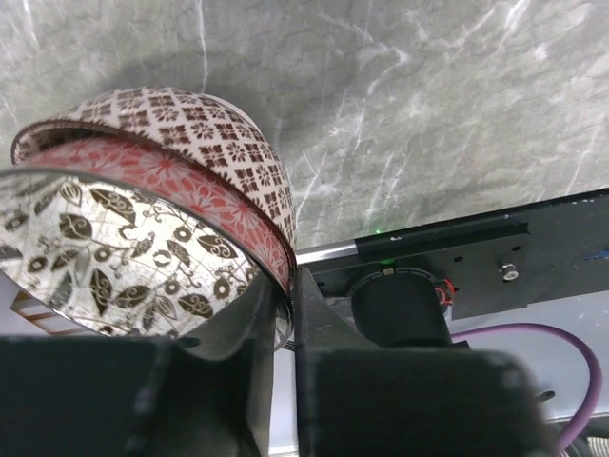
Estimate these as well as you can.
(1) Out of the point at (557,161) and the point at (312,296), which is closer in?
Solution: the point at (312,296)
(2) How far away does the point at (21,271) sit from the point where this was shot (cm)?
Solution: 13.5 centimetres
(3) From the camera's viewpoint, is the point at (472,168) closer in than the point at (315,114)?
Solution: no
